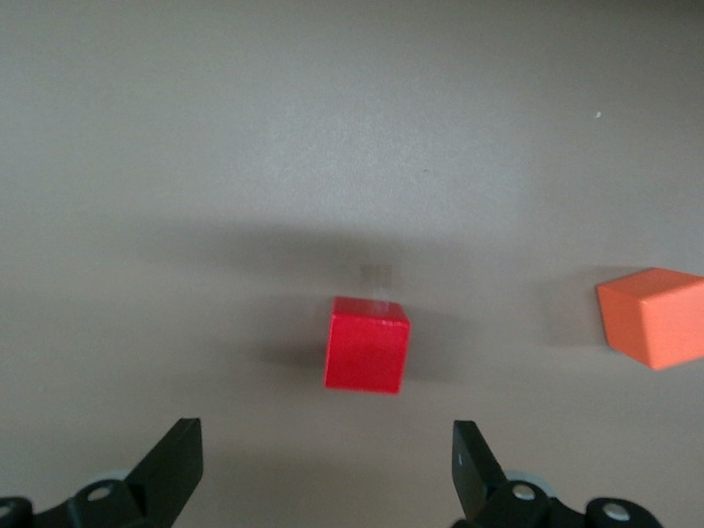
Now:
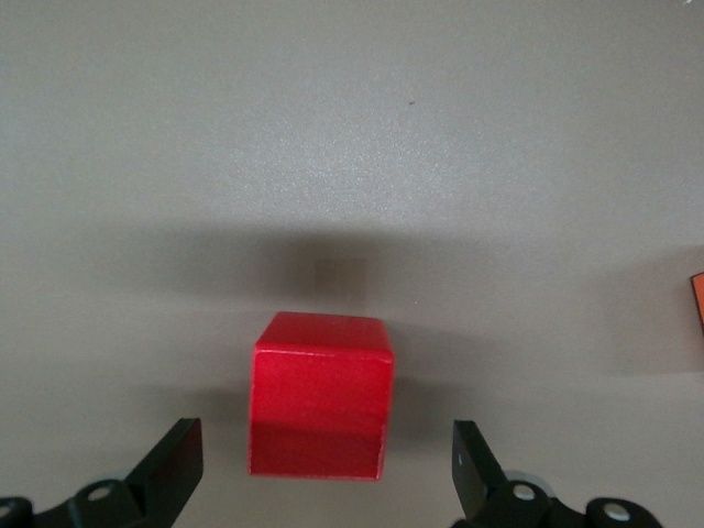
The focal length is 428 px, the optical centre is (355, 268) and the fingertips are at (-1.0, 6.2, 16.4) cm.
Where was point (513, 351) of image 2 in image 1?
[481, 326]
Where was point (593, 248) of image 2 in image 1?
[535, 263]
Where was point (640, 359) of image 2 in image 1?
[562, 336]
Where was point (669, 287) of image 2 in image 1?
[582, 291]
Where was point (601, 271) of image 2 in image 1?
[539, 278]
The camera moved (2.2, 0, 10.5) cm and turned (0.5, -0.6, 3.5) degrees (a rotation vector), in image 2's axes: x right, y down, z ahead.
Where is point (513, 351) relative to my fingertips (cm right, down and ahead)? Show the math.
Same point in image 1: (481, 326)
Lens distortion: small
Without the rotation = (481, 326) rotated by (-0.5, 0.6, -3.5) degrees = (489, 322)
Parallax in y = 322 - 351 = -29 px
Pixels from centre = 322 - 268 = 54 px
Depth = (focal length · move down - pixels from centre · move ahead) / parallax = (428 · 0 - 54 · 10.5) / (-29) = (0 - 567) / (-29) = -567 / (-29) = 19.6 cm
Right of the camera = (x - centre x) · depth / focal length = (513 - 355) · 19.6 / 428 = 7.2 cm
Down from the camera = (y - centre y) · depth / focal length = (351 - 268) · 19.6 / 428 = 3.8 cm
Offset = (right, down, depth) - fingertips = (7.2, 3.8, 19.6) - (-1.0, 6.2, 16.4) = (8.2, -2.4, 3.2) cm
If I closed now, would that point be between the fingertips? no
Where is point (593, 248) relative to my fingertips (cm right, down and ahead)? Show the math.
Same point in image 1: (535, 263)
Lens distortion: small
Without the rotation = (535, 263) rotated by (-0.5, 0.6, -3.5) degrees = (540, 256)
Parallax in x = 540 - 593 = -53 px
Pixels from centre = 540 - 355 = 185 px
Depth = (focal length · move right - pixels from centre · move ahead) / parallax = (428 · 2.2 - 185 · 10.5) / (-53) = (941.6 - 1942.5) / (-53) = -1000.9 / (-53) = 18.9 cm
Right of the camera = (x - centre x) · depth / focal length = (593 - 355) · 18.9 / 428 = 10.5 cm
Down from the camera = (y - centre y) · depth / focal length = (248 - 268) · 18.9 / 428 = -0.9 cm
Offset = (right, down, depth) - fingertips = (10.5, -0.9, 18.9) - (-1.0, 6.2, 16.4) = (11.5, -7.1, 2.5) cm
If I closed now, would that point be between the fingertips? no
